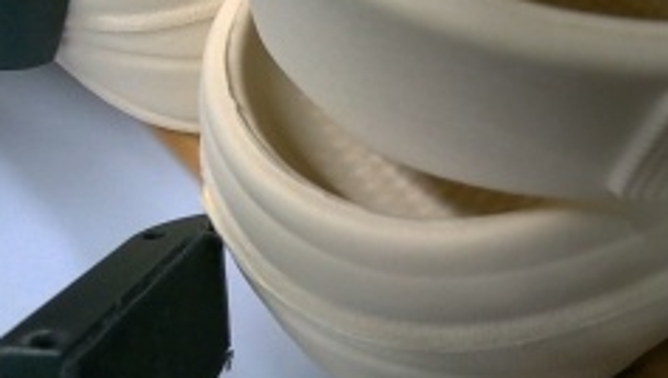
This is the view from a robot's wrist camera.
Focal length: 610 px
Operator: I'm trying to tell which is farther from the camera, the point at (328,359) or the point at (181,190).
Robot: Looks like the point at (181,190).
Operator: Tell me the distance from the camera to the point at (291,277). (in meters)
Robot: 0.078 metres.
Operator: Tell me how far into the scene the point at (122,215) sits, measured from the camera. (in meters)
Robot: I'd say 0.157 metres.
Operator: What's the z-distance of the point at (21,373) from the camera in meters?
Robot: Roughly 0.063 metres.
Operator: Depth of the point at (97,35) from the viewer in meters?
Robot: I'd estimate 0.153 metres.
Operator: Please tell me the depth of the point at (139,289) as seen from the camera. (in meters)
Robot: Its depth is about 0.073 metres.
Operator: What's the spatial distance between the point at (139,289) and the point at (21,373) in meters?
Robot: It's about 0.014 metres.
